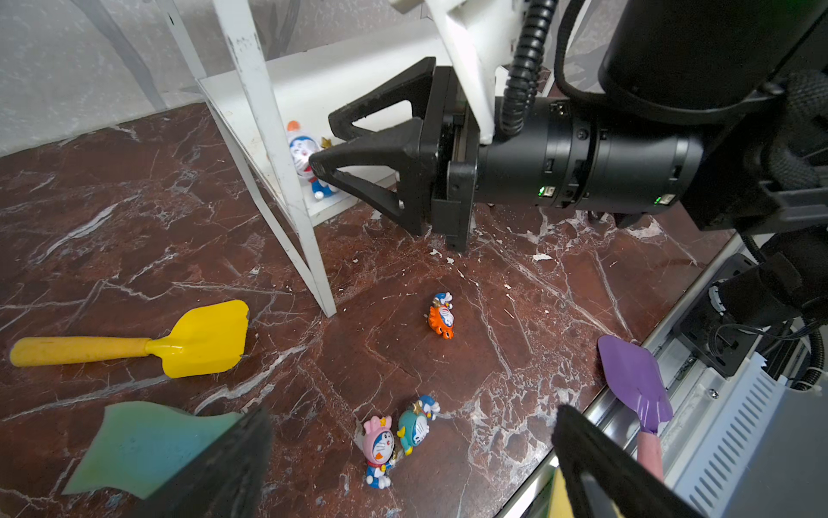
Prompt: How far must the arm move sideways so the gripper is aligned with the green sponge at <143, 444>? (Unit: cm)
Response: 22.2 cm left.

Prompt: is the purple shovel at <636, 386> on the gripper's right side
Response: Yes.

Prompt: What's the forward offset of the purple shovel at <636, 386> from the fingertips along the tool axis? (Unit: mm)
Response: 155 mm.

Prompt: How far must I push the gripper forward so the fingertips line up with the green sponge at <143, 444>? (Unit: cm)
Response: 9.2 cm.

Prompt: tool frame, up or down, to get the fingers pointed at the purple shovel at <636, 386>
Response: Down.

